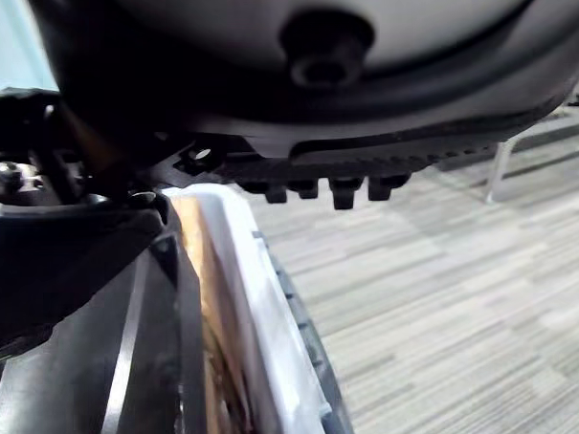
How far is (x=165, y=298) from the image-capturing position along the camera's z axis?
18.2cm

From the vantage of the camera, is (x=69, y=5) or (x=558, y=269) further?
(x=558, y=269)

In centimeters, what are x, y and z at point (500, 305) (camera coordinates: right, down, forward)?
(58.1, 24.5, 77.2)

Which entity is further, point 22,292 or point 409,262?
point 409,262

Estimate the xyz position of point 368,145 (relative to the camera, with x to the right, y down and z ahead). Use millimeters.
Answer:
(18, -16, 64)

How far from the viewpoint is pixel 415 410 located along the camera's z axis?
1.949 ft

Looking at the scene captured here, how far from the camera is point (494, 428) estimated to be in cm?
55.2

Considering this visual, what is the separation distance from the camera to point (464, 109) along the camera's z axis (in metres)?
0.056

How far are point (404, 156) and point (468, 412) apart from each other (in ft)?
2.464

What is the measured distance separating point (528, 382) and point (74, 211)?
0.879 m

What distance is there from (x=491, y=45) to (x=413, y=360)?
0.781m

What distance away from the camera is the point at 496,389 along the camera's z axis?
60.8 centimetres

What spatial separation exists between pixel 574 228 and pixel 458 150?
129.5 centimetres

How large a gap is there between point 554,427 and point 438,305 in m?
0.329

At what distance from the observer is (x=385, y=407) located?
23.79 inches

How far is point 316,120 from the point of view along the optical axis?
2.19 inches

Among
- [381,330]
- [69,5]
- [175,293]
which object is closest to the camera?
[69,5]

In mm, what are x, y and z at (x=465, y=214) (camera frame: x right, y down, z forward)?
(657, -8, 1054)

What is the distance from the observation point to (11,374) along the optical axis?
13.1cm

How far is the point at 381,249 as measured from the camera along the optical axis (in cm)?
96.0

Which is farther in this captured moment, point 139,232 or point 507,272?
point 507,272

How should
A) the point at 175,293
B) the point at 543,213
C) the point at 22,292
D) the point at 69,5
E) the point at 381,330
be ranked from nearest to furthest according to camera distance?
the point at 69,5 < the point at 22,292 < the point at 175,293 < the point at 381,330 < the point at 543,213

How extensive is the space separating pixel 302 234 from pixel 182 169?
3.252 ft
